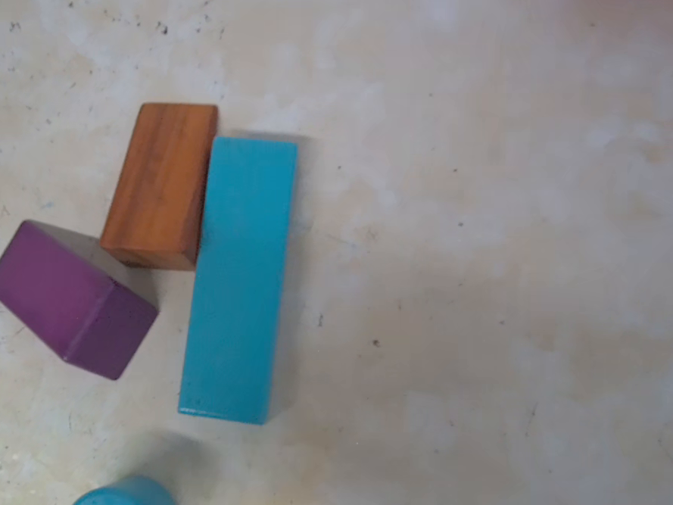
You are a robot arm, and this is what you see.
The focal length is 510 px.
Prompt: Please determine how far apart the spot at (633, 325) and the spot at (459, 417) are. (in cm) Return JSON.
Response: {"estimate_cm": 6.3}

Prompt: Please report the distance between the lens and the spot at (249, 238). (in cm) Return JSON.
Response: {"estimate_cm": 17.1}

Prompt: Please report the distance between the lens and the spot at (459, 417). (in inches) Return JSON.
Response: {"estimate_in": 6.8}

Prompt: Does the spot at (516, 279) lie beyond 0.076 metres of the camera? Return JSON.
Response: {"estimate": true}

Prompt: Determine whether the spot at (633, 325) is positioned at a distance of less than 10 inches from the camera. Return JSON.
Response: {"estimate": true}

